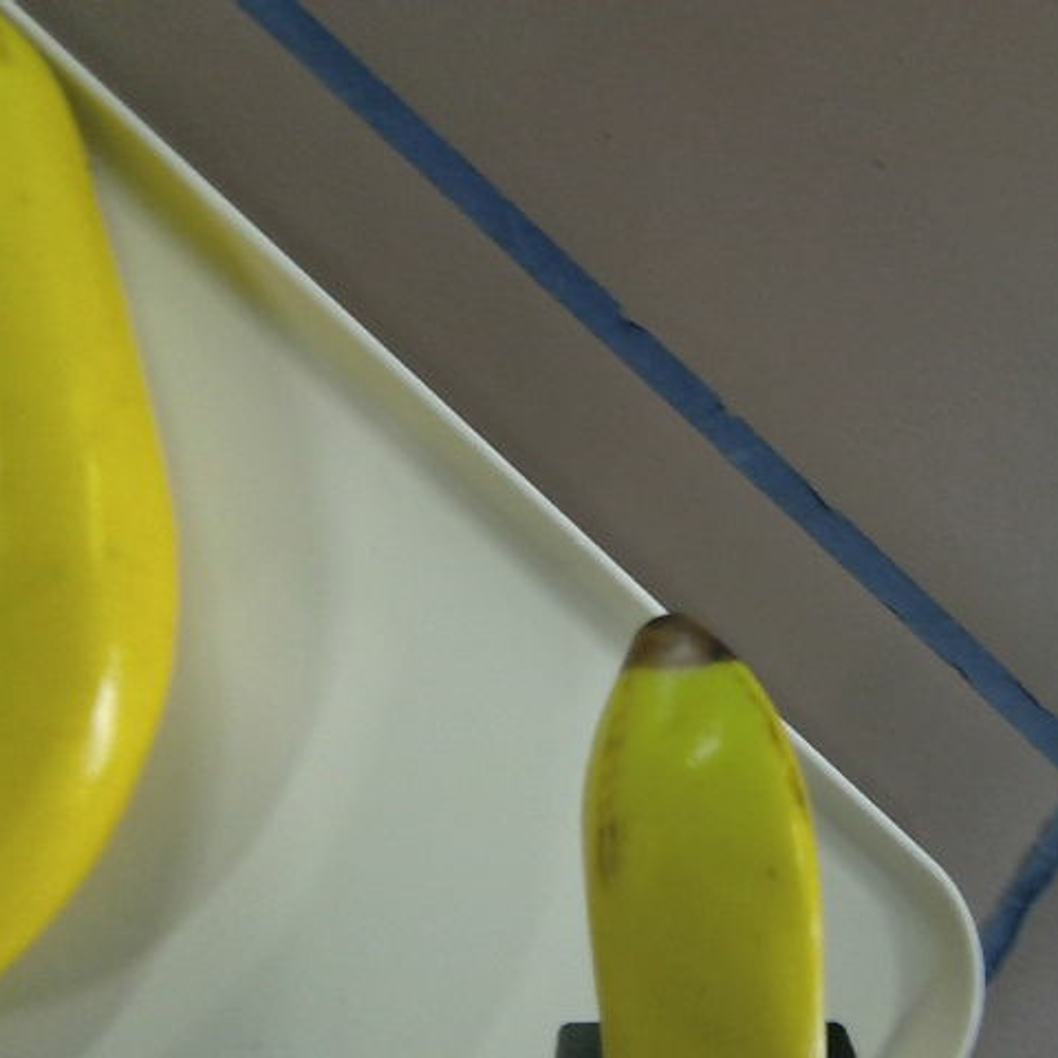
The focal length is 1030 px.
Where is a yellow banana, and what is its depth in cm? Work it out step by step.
Pixel: (697, 814)
Edges: (585, 846), (811, 831)
Size in the image = √((811 - 585)² + (846 - 831)²) = 226 px
Real size ≈ 2.9 cm
Depth = focal length · real size / size in the image = 1030 · 2.9 / 226 = 13.2 cm
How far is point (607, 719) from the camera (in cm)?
14.1
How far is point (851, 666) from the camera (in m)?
0.25
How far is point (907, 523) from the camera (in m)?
0.26
